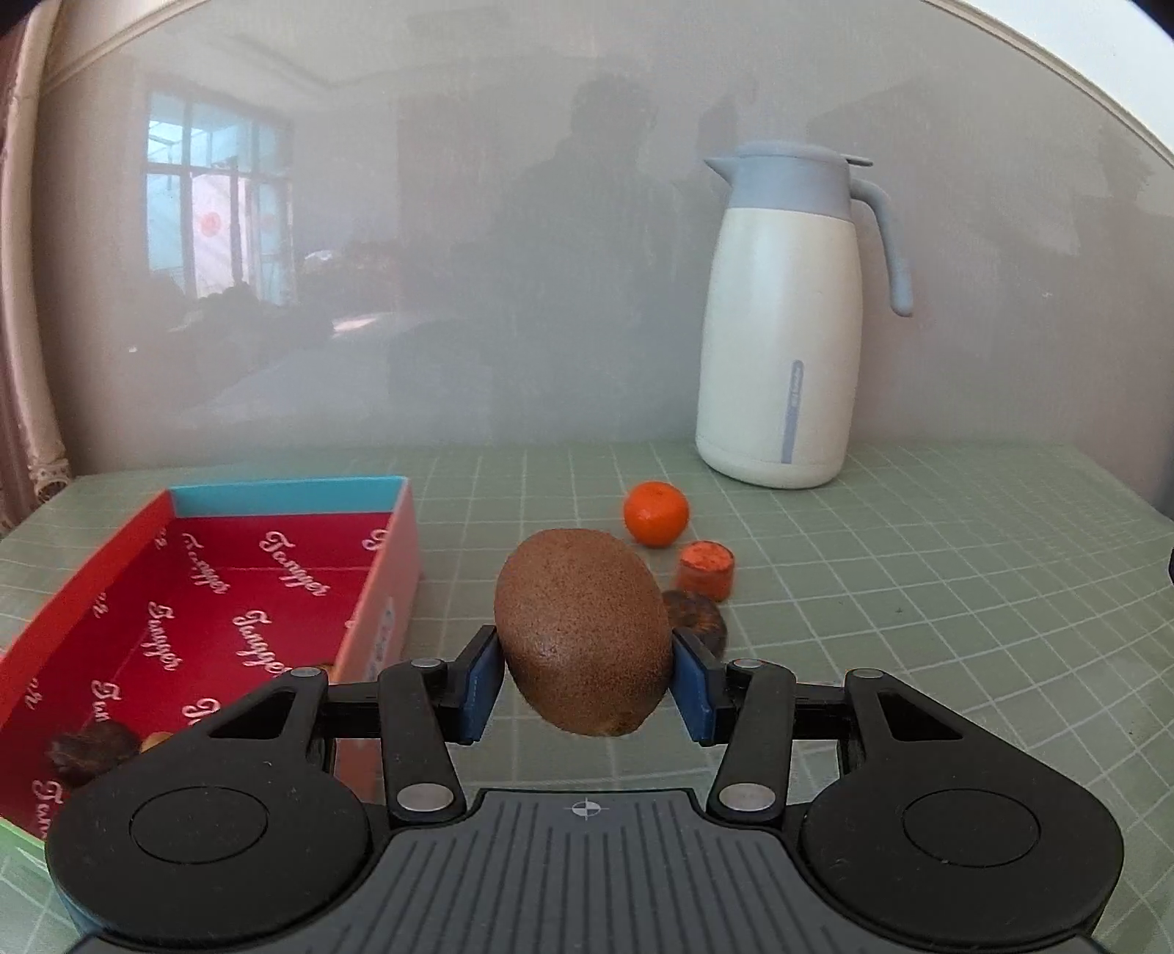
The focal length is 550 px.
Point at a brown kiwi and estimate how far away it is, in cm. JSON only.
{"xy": [580, 617], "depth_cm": 12.3}
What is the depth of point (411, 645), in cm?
25.2
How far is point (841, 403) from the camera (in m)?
0.386
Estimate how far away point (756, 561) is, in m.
0.319
